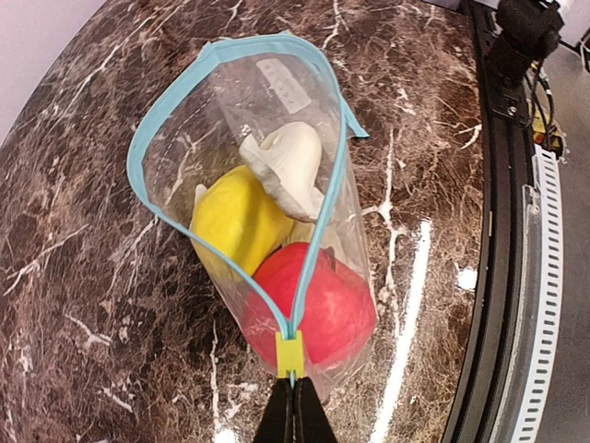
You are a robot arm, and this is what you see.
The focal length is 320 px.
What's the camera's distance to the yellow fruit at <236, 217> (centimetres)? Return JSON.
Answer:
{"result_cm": 17.2}
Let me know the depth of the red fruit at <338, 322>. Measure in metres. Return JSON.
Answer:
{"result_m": 0.151}
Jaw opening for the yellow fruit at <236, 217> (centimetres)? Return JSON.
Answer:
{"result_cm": 5.1}
